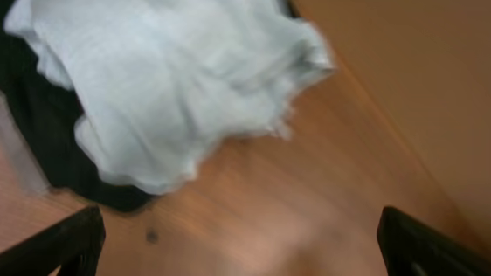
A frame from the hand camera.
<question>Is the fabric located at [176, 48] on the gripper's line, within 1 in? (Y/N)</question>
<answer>N</answer>
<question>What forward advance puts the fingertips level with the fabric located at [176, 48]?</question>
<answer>about 9.1 cm</answer>
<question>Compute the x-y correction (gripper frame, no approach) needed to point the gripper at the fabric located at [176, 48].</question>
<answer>left by 3.8 cm, up by 3.8 cm</answer>
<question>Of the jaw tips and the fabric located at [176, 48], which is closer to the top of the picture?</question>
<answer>the fabric located at [176, 48]</answer>
